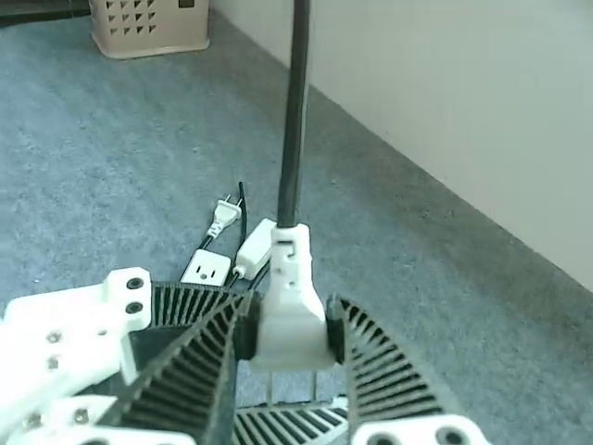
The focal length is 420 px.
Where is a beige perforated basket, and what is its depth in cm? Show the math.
Location: (149, 22)
Opposite edges: (93, 29), (208, 29)
Apparent size = 208 - 93 = 115 px
True size: about 14.3 cm
Distance = focal length * true size / apparent size = 420 * 14.3 / 115 = 52.2 cm
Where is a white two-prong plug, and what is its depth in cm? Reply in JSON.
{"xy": [289, 307], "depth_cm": 11.9}
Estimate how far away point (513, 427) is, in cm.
32.3
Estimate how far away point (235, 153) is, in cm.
45.7
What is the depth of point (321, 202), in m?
0.437
